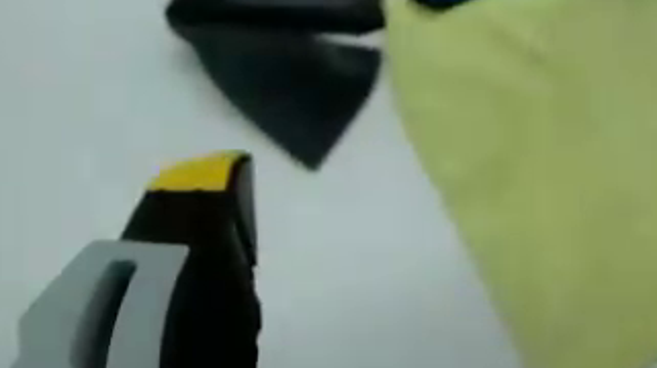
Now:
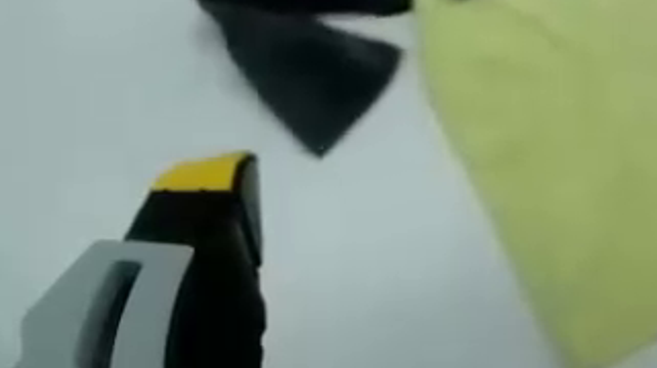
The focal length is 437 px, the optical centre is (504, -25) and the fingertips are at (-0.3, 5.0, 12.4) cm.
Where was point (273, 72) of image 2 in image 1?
[248, 95]
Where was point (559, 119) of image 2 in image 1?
[538, 137]
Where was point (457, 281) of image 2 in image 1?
[435, 307]
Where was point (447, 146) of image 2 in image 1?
[421, 168]
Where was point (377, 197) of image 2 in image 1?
[355, 222]
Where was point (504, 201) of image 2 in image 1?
[480, 222]
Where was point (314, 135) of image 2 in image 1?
[297, 152]
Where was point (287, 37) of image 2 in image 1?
[262, 59]
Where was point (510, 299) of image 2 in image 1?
[488, 326]
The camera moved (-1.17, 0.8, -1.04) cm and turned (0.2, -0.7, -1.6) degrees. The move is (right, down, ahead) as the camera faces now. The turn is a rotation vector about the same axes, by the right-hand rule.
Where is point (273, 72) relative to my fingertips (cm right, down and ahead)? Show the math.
Same point in image 1: (248, 95)
Lens distortion: too large to triangulate
Depth ~ 22.1 cm
Right of the camera ~ -13.2 cm
Down from the camera ~ 5.6 cm
From the fingertips = (right, down, depth) - fingertips = (-13.2, 5.6, 22.1) - (-0.3, 5.0, 12.4) = (-12.9, 0.6, 9.7) cm
Between the fingers? no
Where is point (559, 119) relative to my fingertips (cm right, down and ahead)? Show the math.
Same point in image 1: (538, 137)
Lens distortion: too large to triangulate
Depth ~ 22.0 cm
Right of the camera ~ 2.9 cm
Down from the camera ~ 7.6 cm
From the fingertips = (right, down, depth) - fingertips = (2.9, 7.6, 22.0) - (-0.3, 5.0, 12.4) = (3.2, 2.6, 9.6) cm
Between the fingers? no
